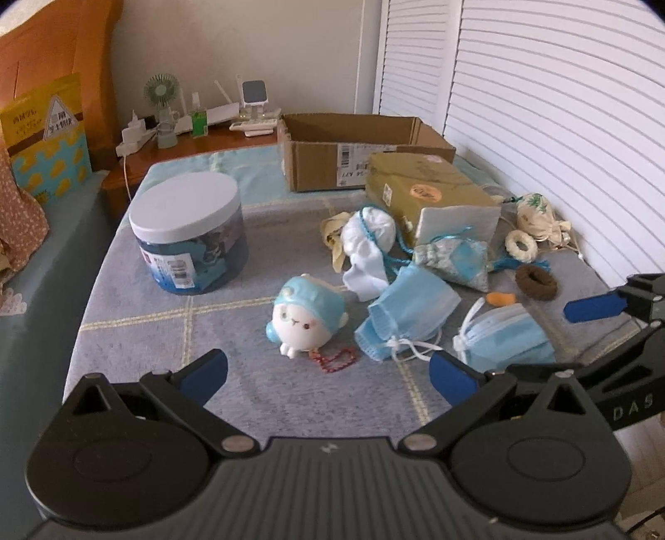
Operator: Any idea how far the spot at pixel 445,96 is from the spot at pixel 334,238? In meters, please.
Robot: 0.504
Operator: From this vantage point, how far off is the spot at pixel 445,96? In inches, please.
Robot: 21.4
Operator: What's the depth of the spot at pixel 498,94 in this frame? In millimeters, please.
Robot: 406
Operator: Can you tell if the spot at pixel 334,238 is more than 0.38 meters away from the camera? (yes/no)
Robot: No
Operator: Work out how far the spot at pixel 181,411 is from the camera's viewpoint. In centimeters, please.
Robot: 6.9
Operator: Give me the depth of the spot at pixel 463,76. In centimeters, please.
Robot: 47.5
